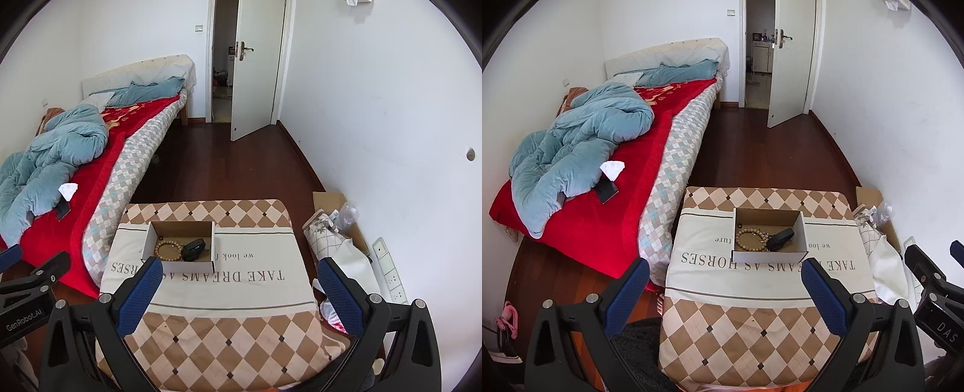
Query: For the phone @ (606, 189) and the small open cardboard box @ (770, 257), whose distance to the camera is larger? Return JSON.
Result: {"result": "phone"}
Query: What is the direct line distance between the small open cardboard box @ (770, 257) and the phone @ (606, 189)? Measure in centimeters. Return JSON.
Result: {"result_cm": 56.2}
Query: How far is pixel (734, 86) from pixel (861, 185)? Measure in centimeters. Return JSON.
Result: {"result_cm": 179.5}
